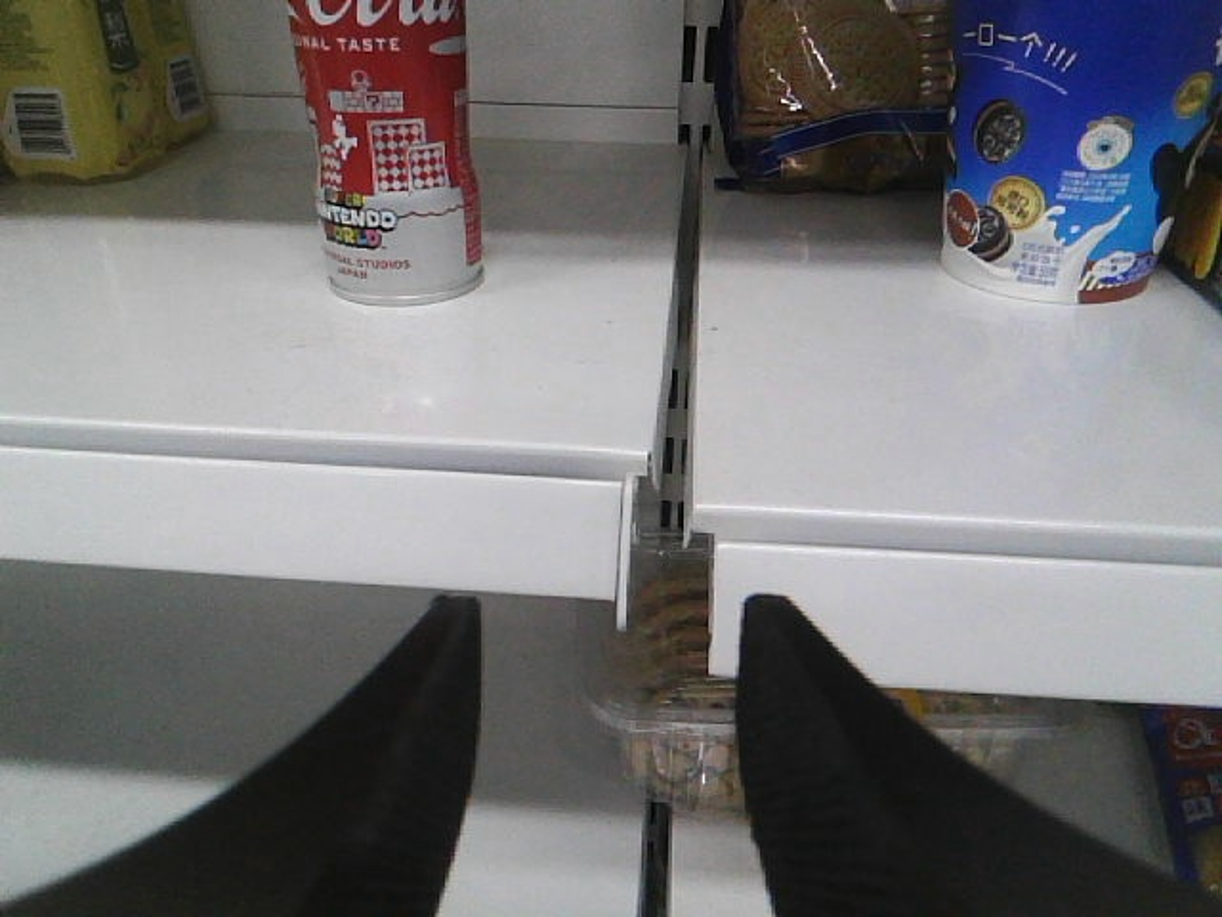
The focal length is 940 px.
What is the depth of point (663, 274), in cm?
33.8
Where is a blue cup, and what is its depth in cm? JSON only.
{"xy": [1058, 155], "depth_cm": 28.0}
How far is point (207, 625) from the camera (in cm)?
62.4
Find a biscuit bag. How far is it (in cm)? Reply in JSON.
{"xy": [833, 86], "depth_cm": 39.5}
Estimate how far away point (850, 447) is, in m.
0.224
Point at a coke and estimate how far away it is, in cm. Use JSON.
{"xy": [388, 163], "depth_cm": 28.4}
